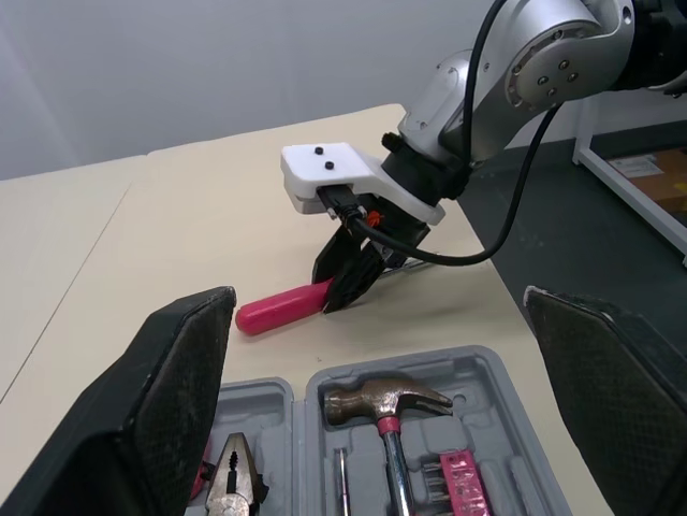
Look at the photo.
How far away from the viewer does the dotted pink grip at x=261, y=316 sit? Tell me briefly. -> 31.4 cm.
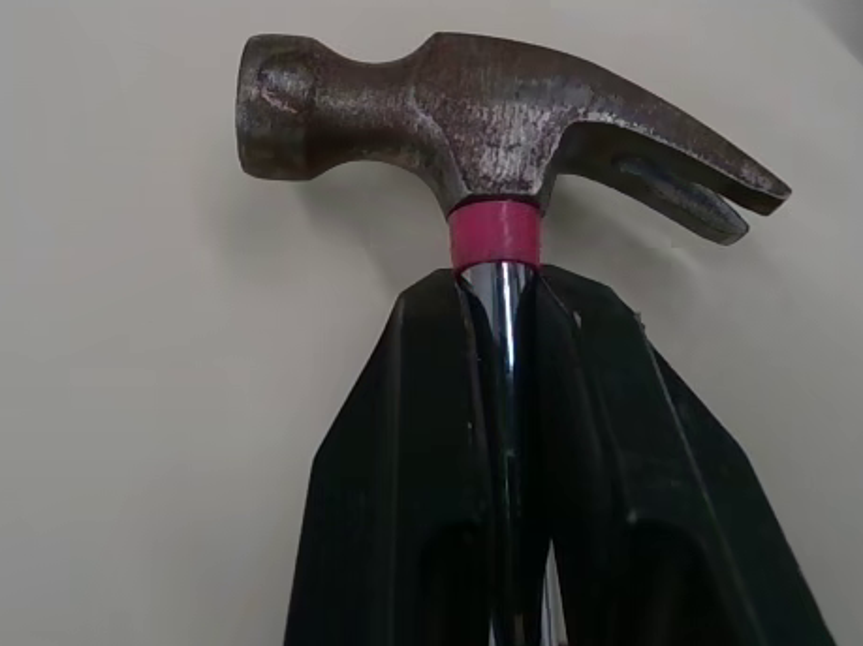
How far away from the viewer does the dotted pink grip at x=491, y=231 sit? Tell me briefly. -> 9.5 cm.
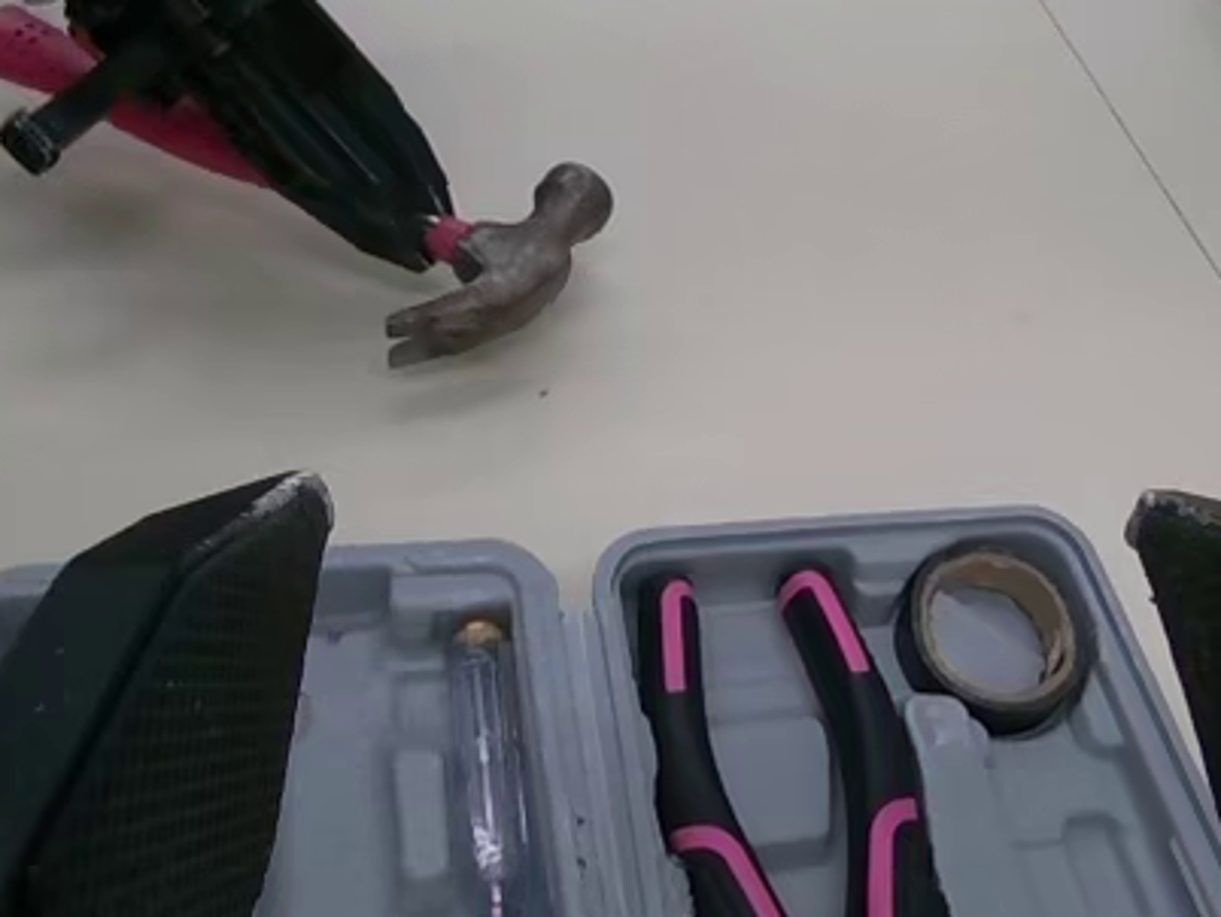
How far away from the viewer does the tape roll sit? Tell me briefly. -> 27.2 cm.
